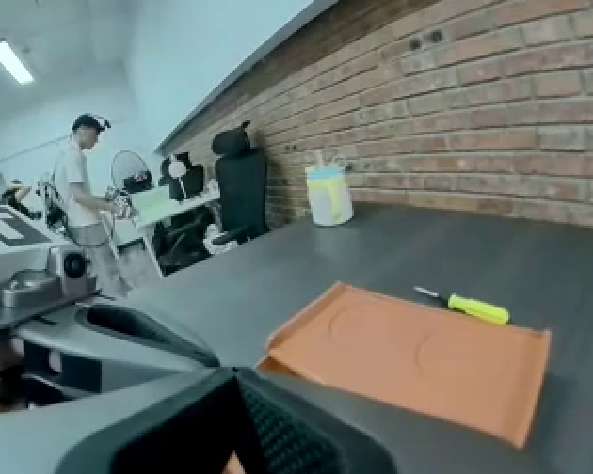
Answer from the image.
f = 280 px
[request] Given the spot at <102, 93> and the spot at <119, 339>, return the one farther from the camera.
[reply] The spot at <102, 93>
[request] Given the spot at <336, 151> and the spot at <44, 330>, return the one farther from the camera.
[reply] The spot at <336, 151>
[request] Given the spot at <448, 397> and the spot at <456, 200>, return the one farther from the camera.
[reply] The spot at <456, 200>
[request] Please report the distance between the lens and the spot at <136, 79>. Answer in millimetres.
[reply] 3115 millimetres
